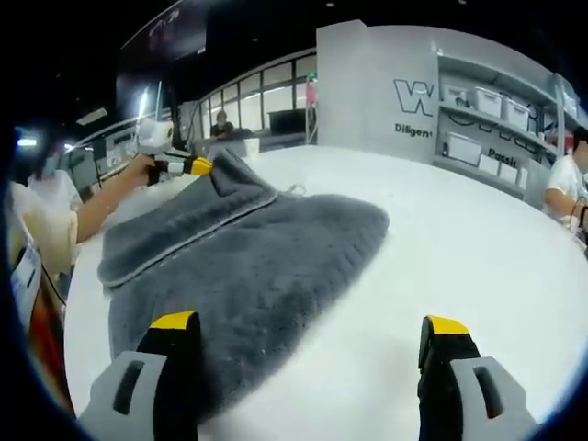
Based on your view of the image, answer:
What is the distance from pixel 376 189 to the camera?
398 mm

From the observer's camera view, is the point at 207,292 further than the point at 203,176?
No

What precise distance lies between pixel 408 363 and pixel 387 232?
0.176 m

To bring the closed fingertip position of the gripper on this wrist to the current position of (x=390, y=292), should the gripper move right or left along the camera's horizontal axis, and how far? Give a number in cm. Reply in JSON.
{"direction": "right", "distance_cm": 6.8}

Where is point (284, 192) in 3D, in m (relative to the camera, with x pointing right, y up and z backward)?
(-0.038, 0.071, -0.373)

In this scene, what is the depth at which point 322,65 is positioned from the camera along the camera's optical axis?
6.784 feet

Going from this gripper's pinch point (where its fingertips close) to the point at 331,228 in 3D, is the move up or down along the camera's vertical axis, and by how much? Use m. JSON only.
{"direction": "up", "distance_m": 0.056}

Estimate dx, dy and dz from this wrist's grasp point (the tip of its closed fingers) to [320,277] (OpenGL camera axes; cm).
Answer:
(0.4, 1.0, -5.0)

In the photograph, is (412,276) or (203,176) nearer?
(412,276)

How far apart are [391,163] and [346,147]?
2.062 meters

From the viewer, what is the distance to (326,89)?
2.229 m

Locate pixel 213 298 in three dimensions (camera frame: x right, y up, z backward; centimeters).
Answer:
(-8.0, -6.2, -15.2)

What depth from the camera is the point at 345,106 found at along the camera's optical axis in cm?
223.4

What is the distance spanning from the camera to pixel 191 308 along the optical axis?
0.139 meters

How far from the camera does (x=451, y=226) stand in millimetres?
257

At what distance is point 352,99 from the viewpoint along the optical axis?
2.150 meters

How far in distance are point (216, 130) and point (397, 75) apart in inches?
112.47

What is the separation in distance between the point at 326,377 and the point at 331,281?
8.9cm

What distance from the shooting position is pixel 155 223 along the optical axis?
0.867 ft

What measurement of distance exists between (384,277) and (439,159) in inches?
74.82

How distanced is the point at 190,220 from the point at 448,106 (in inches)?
81.70

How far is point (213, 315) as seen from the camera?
0.443 ft

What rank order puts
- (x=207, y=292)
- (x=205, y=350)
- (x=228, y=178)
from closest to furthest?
(x=205, y=350)
(x=207, y=292)
(x=228, y=178)

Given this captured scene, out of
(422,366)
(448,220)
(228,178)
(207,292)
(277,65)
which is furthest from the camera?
(277,65)

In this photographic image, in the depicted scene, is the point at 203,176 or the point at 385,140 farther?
the point at 385,140

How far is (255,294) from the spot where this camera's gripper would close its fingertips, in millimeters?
62

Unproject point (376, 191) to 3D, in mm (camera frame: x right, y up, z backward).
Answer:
(154, 80, -390)
